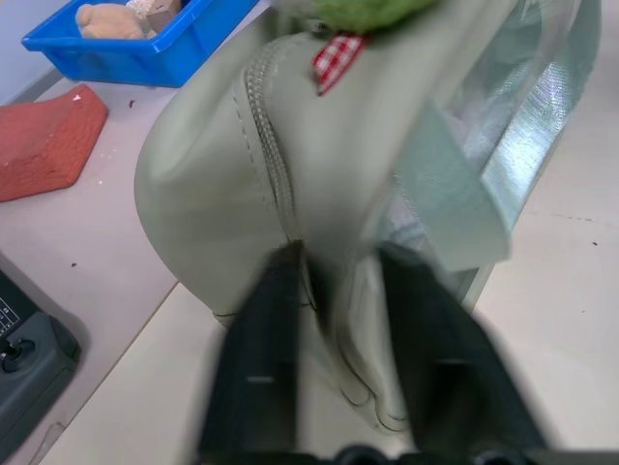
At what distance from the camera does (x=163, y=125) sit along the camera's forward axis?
105mm

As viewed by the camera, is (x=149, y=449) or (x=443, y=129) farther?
(x=149, y=449)

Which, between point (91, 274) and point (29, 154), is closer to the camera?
point (91, 274)

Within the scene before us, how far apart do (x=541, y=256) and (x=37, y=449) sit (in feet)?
1.016

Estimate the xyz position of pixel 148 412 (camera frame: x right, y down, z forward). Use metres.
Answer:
(-0.093, 0.102, 0.216)

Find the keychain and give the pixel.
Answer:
[363,11]

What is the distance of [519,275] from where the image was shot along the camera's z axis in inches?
8.11

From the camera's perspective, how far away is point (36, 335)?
22.6 cm

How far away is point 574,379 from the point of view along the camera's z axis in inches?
6.75

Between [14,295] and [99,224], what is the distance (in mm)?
84

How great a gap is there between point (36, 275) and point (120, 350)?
0.409 feet

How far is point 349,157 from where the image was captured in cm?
8.3

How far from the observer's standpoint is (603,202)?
21.7 cm

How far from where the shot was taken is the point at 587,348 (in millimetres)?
177

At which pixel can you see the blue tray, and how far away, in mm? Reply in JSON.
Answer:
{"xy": [145, 59], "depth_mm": 388}

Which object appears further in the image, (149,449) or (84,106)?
(84,106)

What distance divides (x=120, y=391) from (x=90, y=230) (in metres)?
0.154

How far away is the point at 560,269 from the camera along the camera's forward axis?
0.663 ft

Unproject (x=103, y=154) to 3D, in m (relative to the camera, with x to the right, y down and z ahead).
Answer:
(-0.210, -0.081, 0.384)

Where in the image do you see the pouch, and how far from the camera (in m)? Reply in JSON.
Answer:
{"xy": [221, 173], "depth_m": 0.099}
